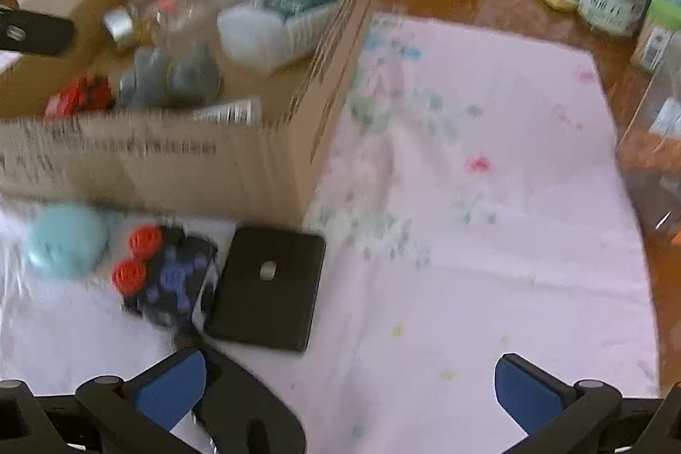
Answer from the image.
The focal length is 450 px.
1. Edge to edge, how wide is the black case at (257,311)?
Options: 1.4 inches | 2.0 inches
2.0 inches
